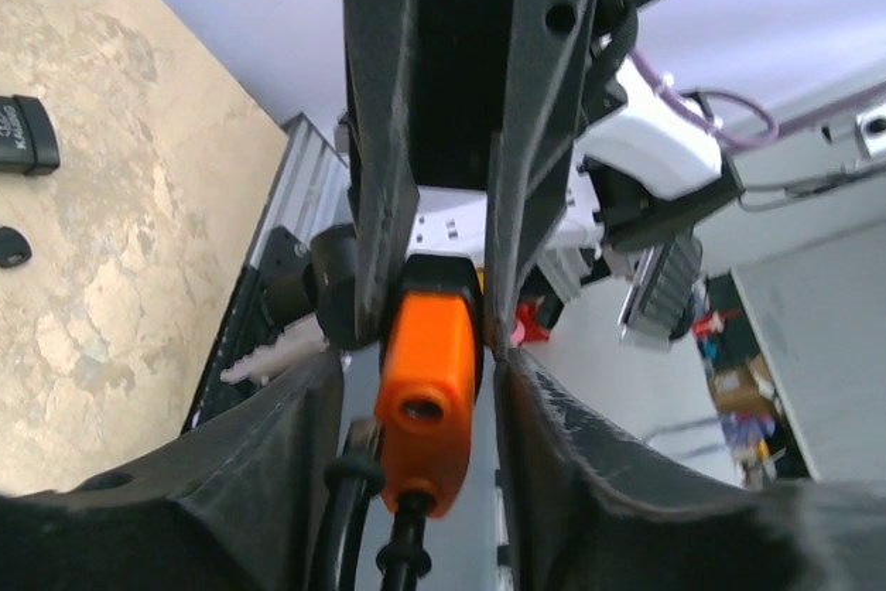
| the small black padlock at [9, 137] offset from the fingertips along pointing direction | 10 in |
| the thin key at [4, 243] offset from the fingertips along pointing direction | 8 in |
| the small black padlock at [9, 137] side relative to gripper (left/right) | left |
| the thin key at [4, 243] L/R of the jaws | left |
